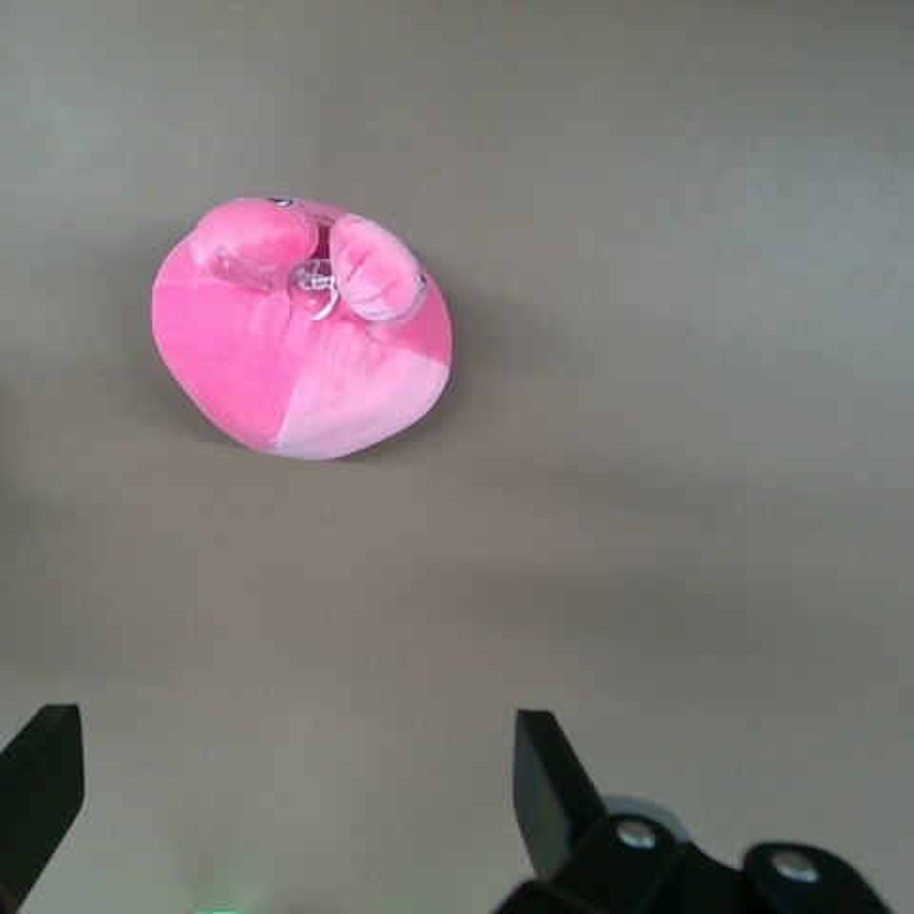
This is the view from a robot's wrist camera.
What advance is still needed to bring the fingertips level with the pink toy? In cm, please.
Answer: 21.9 cm
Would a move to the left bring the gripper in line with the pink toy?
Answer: Yes
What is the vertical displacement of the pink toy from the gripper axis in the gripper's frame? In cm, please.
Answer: Up: 10.3 cm
